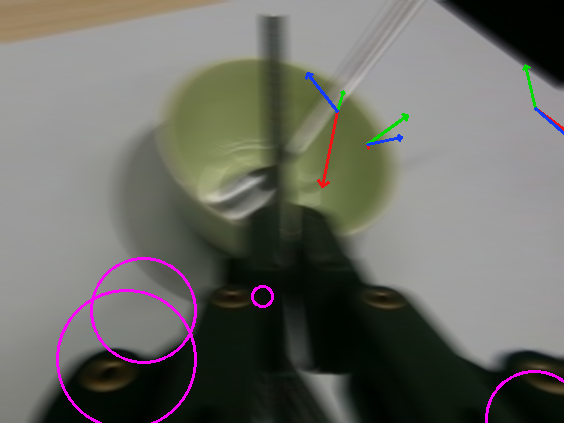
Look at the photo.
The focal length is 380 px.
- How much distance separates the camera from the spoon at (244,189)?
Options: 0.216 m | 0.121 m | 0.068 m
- 0.216 m
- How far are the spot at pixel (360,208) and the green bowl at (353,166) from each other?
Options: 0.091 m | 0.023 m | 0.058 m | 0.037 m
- 0.037 m
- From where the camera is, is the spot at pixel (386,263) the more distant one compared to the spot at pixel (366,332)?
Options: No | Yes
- Yes
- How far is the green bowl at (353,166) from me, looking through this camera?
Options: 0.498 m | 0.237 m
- 0.237 m
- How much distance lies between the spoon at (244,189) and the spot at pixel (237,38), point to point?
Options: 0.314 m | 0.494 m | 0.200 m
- 0.200 m
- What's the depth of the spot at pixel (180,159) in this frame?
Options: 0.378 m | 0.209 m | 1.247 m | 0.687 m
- 0.209 m
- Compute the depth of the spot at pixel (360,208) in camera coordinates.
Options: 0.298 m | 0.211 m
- 0.211 m
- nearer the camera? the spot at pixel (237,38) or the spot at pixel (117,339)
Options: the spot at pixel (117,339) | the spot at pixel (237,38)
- the spot at pixel (117,339)
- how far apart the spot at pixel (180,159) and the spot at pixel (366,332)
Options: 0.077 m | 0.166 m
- 0.166 m
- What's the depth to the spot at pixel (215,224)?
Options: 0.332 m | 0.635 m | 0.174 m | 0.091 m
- 0.174 m
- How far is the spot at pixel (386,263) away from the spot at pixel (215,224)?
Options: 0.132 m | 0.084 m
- 0.132 m
